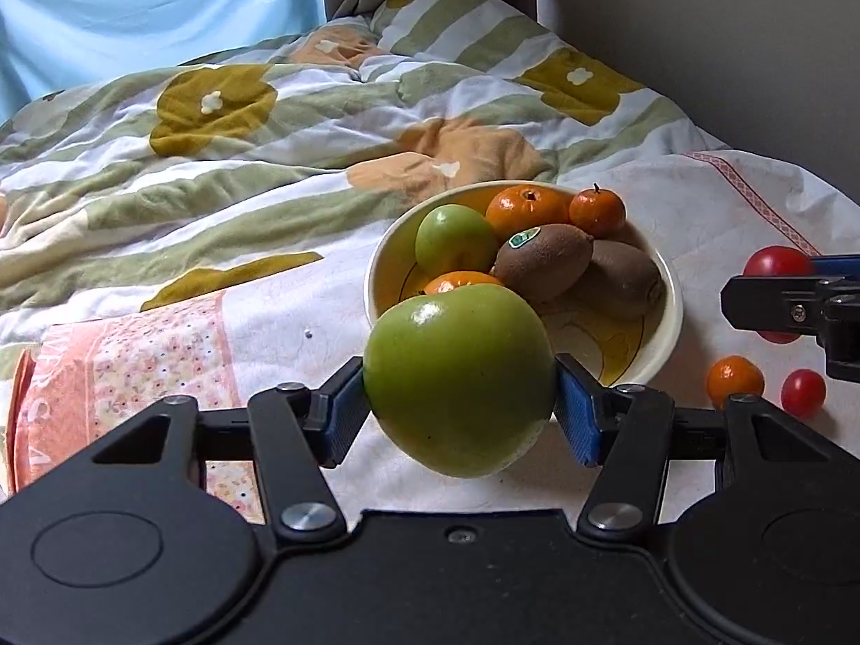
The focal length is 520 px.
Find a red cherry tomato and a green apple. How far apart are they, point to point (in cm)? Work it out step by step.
Red cherry tomato: pixel (804, 390), depth ≈ 26.3 cm
Green apple: pixel (456, 368), depth ≈ 11.6 cm
Gap in the image plane ≈ 22.2 cm
Depth gap = 26.3 − 11.6 = 14.7 cm
Straight-line distance = √(gap in the image plane² + depth gap²) = √(22.2² + 14.7²) = 26.6 cm
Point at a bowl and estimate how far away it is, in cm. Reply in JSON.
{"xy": [615, 349], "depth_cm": 31.4}
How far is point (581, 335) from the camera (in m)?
0.323
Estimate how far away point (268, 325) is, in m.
0.334
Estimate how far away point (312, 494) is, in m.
0.068
